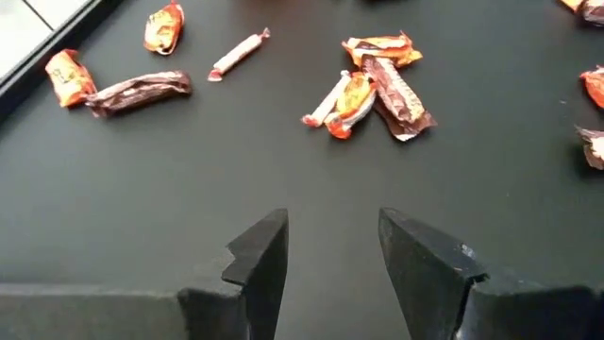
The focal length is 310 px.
To guard the orange-red packet @ (74,86) against a sideways collision with the orange packet @ (393,47), on which side of the orange-red packet @ (74,86) should a bumper go, right or left?
Right

If the orange-red packet @ (74,86) slid steadily leftward across the picture while the orange packet @ (393,47) stayed put, would their side-to-side gap shrink at first?
No

